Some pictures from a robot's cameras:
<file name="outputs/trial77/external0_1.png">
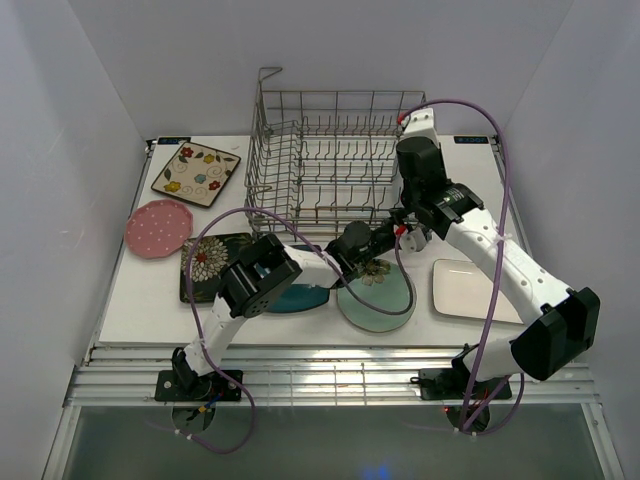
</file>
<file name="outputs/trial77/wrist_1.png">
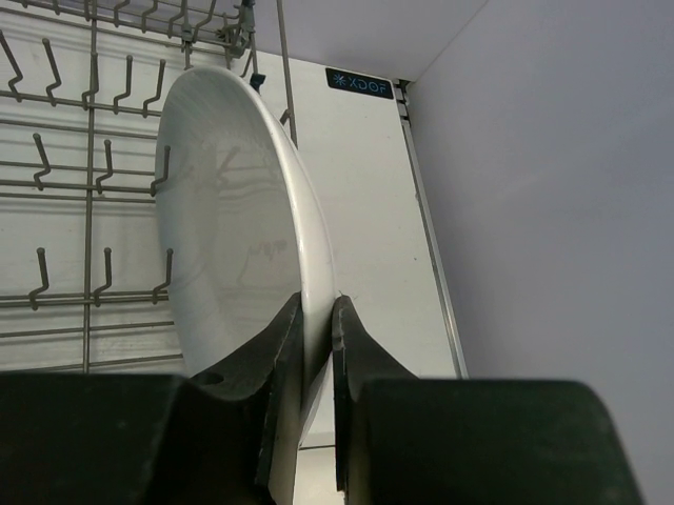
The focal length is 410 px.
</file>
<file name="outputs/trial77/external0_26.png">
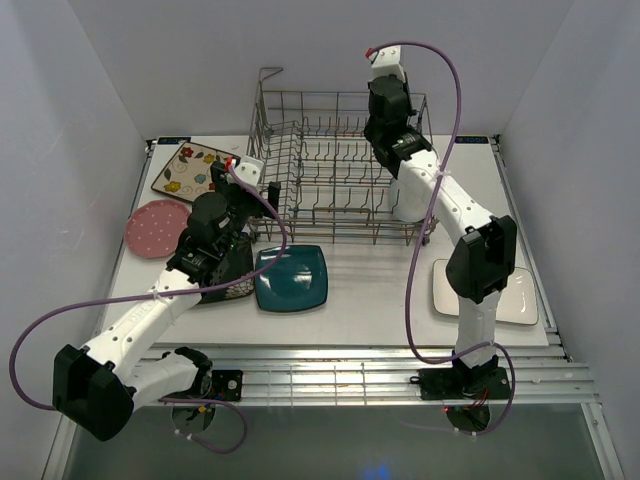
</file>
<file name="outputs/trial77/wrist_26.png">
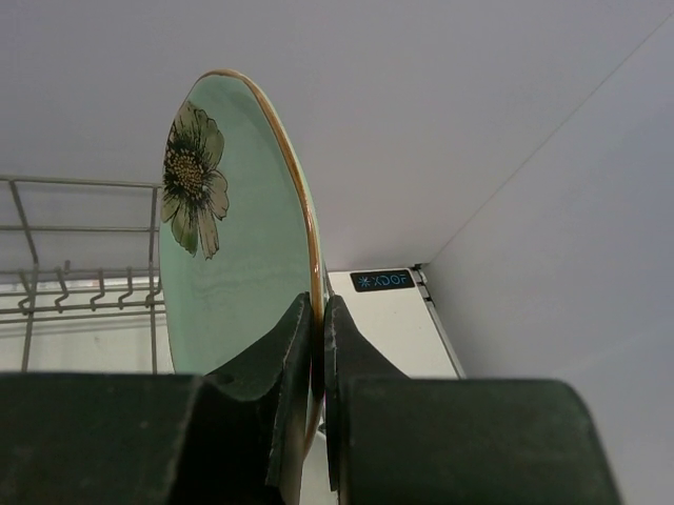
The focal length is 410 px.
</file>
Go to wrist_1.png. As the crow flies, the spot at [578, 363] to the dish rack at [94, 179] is fifty-two centimetres.
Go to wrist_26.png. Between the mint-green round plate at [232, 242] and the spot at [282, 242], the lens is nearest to the spot at [282, 242].
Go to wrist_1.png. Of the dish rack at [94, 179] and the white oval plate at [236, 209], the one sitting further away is the dish rack.
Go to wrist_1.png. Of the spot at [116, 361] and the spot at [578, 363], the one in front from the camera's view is the spot at [116, 361].
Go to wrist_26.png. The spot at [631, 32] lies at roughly forty centimetres from the camera.
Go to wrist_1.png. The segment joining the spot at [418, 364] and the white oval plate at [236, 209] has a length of thirty-six centimetres.
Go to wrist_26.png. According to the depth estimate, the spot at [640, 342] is forty-three centimetres from the camera.
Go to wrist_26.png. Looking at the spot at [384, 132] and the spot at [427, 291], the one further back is the spot at [427, 291].
